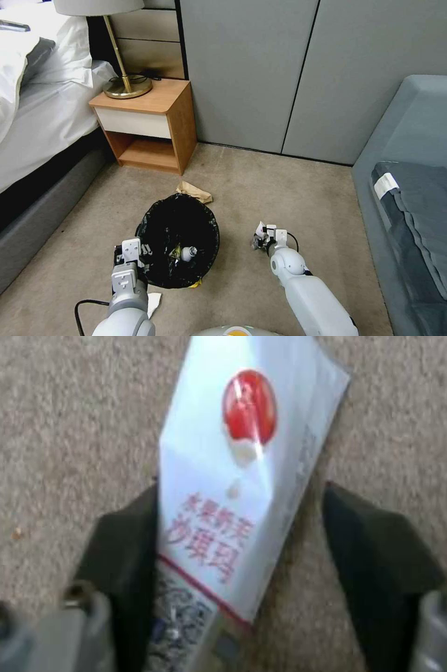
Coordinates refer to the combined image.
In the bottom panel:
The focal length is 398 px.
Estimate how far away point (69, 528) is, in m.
0.143
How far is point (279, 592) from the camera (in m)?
0.132
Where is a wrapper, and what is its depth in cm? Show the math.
Position in the image: (241, 473)
Edge pixels: (157, 493), (290, 527)
Size in the image = sqrt((290 - 157)^2 + (527 - 493)^2) = 137 px
True size ≈ 3.8 cm
Distance from the camera = focal length * true size / size in the image = 398 * 3.8 / 137 = 11.0 cm
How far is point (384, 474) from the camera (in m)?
0.134
